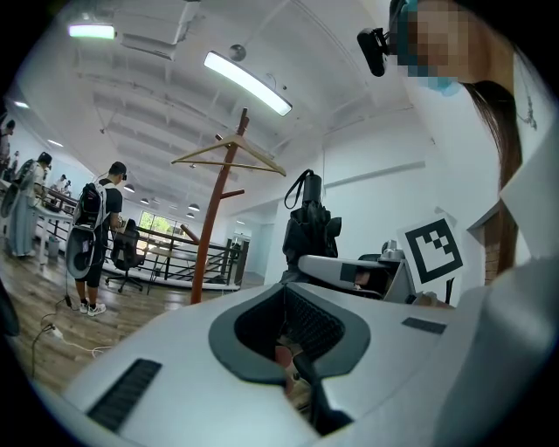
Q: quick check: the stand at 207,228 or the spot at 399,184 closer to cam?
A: stand at 207,228
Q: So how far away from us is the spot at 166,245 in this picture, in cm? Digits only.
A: 222.4
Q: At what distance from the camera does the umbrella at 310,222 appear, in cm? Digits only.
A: 18.7
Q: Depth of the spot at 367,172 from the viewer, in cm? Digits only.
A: 138.1
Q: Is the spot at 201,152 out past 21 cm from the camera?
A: yes
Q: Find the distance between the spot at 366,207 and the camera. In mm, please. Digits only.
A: 1339
